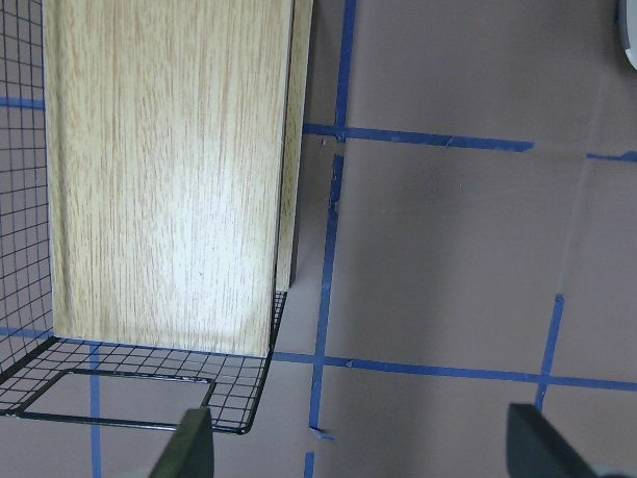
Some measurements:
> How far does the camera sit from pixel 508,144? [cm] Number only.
46
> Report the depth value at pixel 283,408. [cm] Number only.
53
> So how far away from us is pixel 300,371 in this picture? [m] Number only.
0.52
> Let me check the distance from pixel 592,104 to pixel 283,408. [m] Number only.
0.44
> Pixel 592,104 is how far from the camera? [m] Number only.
0.45
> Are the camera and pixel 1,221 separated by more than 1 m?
No.
